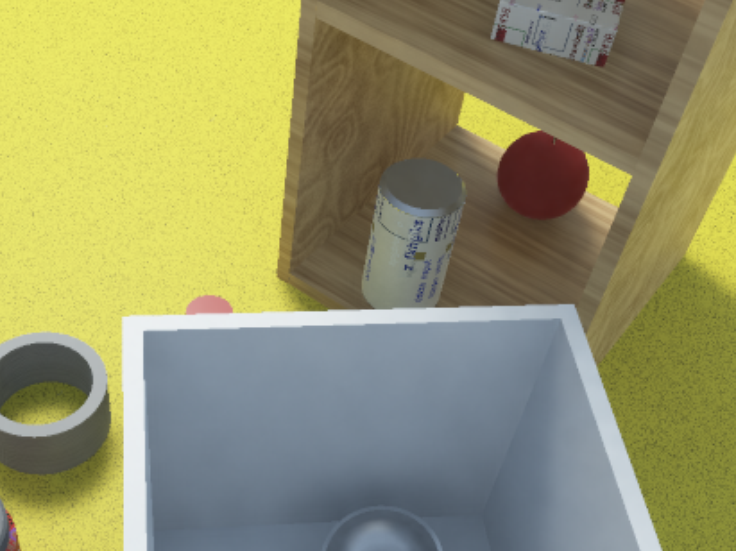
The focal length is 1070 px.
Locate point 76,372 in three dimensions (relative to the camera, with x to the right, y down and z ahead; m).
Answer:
(-0.223, 0.074, 0.803)

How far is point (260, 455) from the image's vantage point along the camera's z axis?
0.686 meters

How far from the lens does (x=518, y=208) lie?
0.970 m

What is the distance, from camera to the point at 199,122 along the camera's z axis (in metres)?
1.056

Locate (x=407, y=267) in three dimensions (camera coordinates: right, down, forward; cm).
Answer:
(3.0, -0.6, 84.4)

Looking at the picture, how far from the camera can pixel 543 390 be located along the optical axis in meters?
0.656

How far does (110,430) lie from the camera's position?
2.604ft

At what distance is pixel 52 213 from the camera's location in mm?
945

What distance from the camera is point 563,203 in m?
0.957

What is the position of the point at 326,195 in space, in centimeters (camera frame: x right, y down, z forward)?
(-3.4, -6.6, 89.8)

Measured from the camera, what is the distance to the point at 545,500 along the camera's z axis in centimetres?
65.4

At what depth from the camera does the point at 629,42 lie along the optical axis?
0.734m
